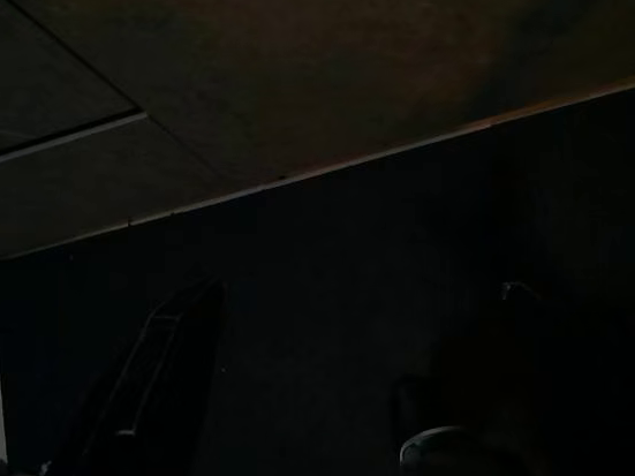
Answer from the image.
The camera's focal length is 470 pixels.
[request] More than 0.84 m between the camera and the spot at pixel (506, 25)?
[reply] no
[request] What's the camera's distance to the spot at pixel (456, 70)? Round it.
[reply] Maybe 0.47 m.
[request] Please verify whether the lens is less than 0.38 m from the spot at pixel (342, 239).
[reply] no
[request] What's the depth to the spot at pixel (195, 180)? Round it.
[reply] That's 0.61 m.
[request] Estimate the camera's range to the spot at pixel (614, 255). Round it.
[reply] The depth is 0.65 m.
[request] Can you tell how far the spot at pixel (247, 173) is from the camera? Round it.
[reply] About 0.62 m from the camera.
